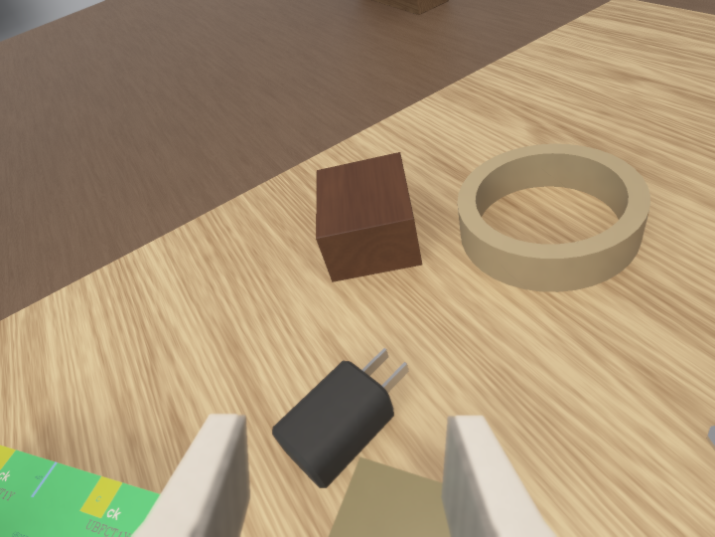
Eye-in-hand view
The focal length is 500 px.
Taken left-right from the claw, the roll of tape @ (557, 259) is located 98 mm right.
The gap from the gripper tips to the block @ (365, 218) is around 189 mm.
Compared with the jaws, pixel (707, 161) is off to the right.
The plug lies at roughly 202 mm from the camera.
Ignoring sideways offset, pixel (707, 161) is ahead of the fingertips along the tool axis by 219 mm.
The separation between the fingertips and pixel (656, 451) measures 157 mm.
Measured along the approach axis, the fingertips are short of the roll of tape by 149 mm.
